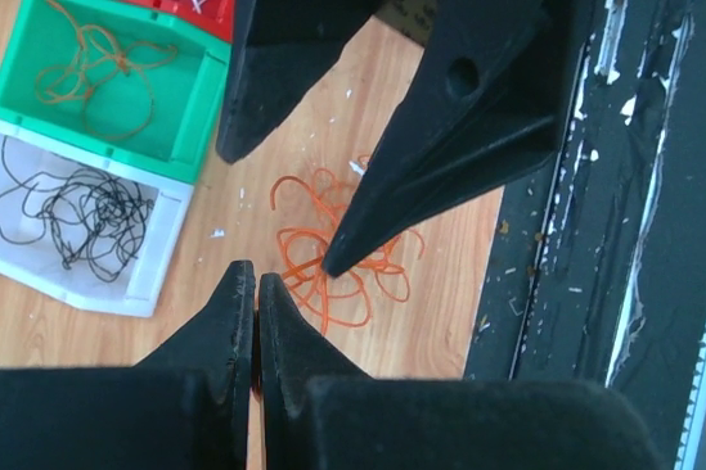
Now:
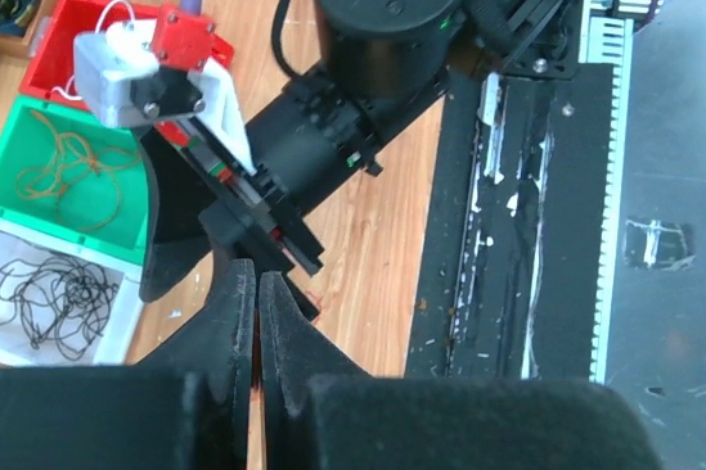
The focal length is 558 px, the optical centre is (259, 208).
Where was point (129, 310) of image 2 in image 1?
[166, 227]
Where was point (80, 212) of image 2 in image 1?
[108, 118]
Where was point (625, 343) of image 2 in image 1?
out of view
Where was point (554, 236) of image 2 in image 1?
[680, 150]
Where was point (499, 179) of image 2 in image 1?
[613, 77]
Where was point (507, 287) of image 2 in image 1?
[612, 210]
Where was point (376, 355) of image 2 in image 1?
[446, 284]
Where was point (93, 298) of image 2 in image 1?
[126, 216]
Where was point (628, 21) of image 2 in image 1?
out of view
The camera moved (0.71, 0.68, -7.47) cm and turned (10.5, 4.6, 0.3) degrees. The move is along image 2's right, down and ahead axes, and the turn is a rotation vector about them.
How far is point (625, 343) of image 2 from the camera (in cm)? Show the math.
Same point in image 1: out of view, so can't triangulate
Estimated depth ≈ 48.2 cm
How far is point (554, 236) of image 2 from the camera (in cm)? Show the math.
Same point in image 1: (680, 150)
Lens distortion: small
Without the rotation = (680, 150) rotated by (-10.5, -4.6, -0.3) degrees = (613, 251)
Shift in x = 613 - 554 = 59 px
Pixels from centre = 613 - 259 = 354 px
Depth = (focal length · move right - pixels from centre · move ahead) / shift = (558 · 0.71 - 354 · (-7.47)) / 59 = (396.18 - (-2644.38)) / 59 = 3040.56 / 59 = 51.5 cm
